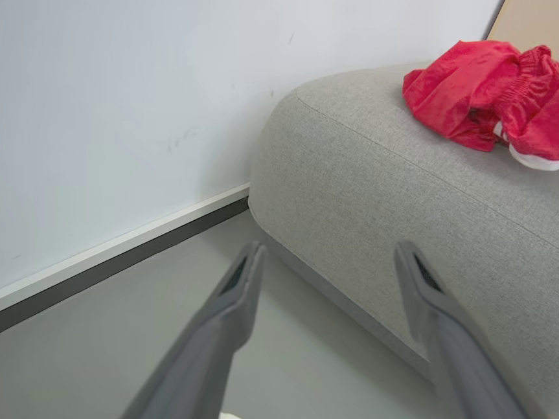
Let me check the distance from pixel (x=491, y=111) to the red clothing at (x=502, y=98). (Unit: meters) 0.019 meters
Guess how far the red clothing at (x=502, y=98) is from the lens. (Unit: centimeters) 31.2 centimeters
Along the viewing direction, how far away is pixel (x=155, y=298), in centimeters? 51.4 centimeters
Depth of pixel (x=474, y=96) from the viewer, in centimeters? 31.4 centimeters
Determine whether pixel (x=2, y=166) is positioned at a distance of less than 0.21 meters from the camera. No
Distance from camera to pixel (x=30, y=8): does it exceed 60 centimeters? No
